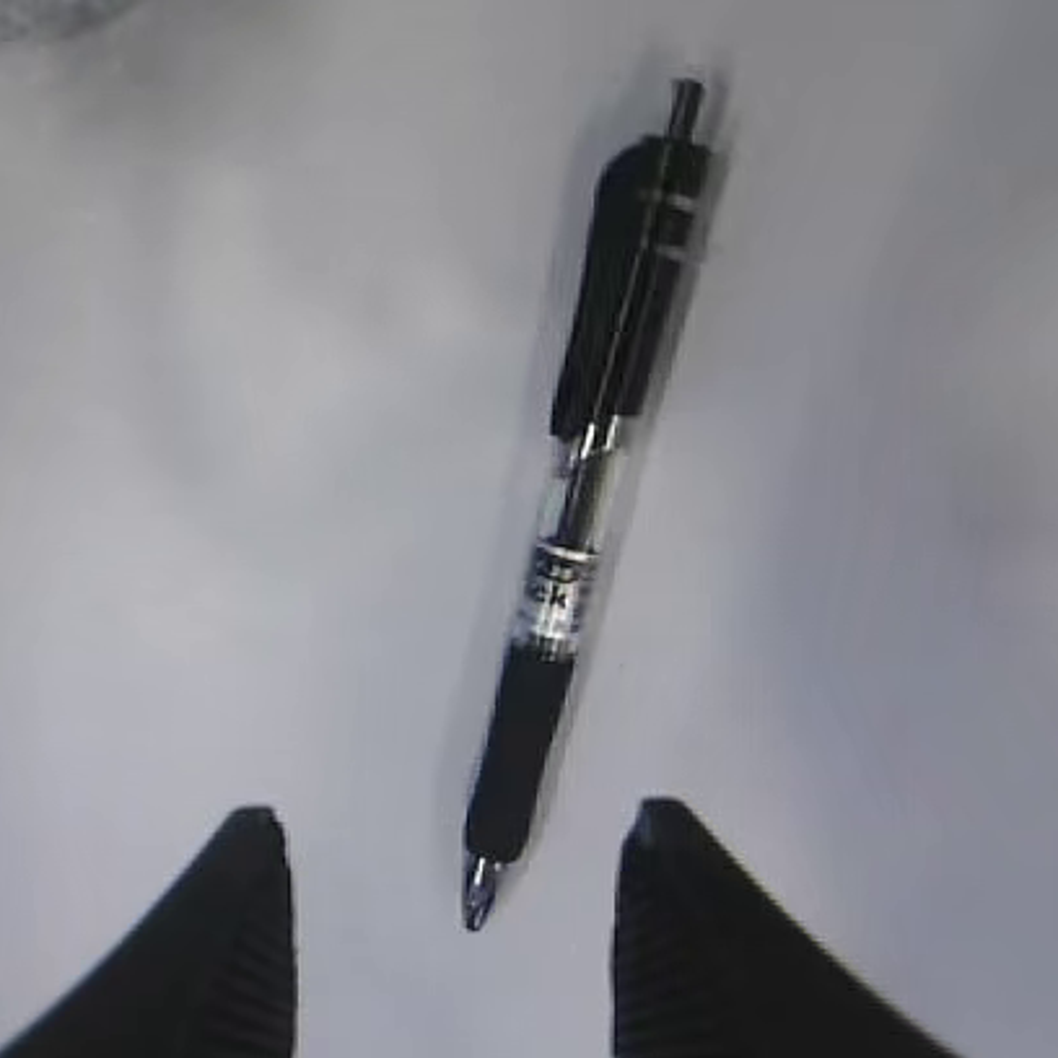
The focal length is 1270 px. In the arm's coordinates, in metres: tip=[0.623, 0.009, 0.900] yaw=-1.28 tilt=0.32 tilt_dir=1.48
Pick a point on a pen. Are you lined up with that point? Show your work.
Pen: at (646, 206)
Going straight down, the gripper lands at: (606, 553)
Error right in the image ≈ 0.004 m
Error up in the image ≈ 0.055 m
Image right, in the arm's axes = (cos(yaw), sin(yaw)) = (cos(-1.28), sin(-1.28)) = (0.287, -0.958)
Image up, in the arm's axes = (-sin(yaw), cos(yaw)) = (0.958, 0.287)
Move = error right × image right + error up × image up = 0.004 × (0.287, -0.958) + 0.055 × (0.958, 0.287) = (0.054, 0.012) m
New position = tip + move = (0.623, 0.009) + (0.054, 0.012) = (0.677, 0.021) m
Length of the move = √(0.054² + 0.012²) = 0.055 m
Lined up (within 0.02 m)? 0.055 ≥ 0.02, so no
